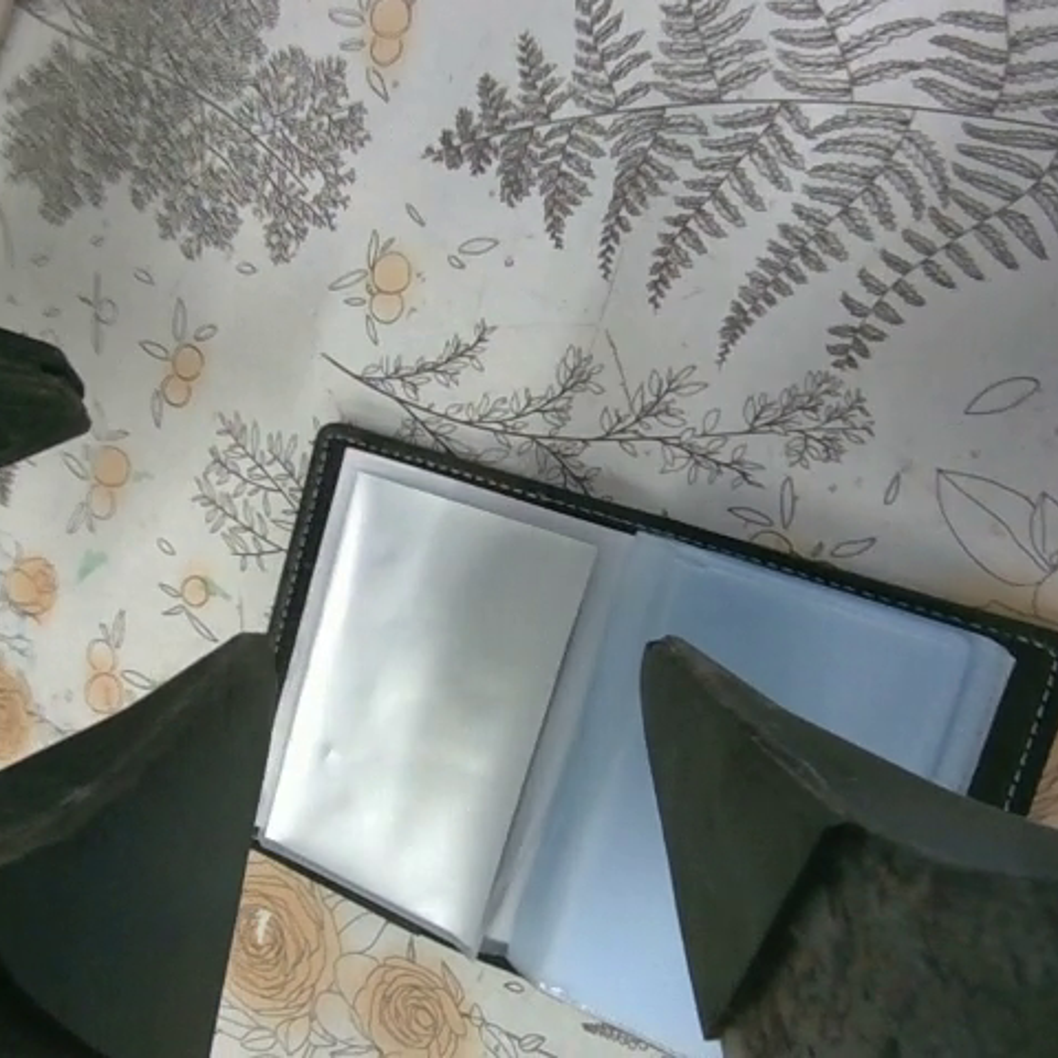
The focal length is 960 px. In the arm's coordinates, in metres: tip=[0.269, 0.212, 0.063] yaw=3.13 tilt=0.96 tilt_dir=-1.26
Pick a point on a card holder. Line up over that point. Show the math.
Card holder: at (481, 594)
Where the gripper would land: (574, 628)
Offset right in the picture ≈ -0.021 m
Offset up in the picture ≈ 0.007 m
Picture right, in the arm's axes = (cos(yaw), sin(yaw)) = (cos(3.13), sin(3.13)) = (-1.000, 0.012)
Picture up, in the arm's axes = (-sin(yaw), cos(yaw)) = (-0.012, -1.000)
Move = offset right × picture right + offset up × picture up = -0.021 × (-1.000, 0.012) + 0.007 × (-0.012, -1.000) = (0.021, -0.007) m
New position = tip + move = (0.269, 0.212) + (0.021, -0.007) = (0.290, 0.205) m
Distance to move = √(0.021² + (-0.007)²) = 0.022 m
Already lined up (within 0.02 m)? 0.022 ≥ 0.02, so no
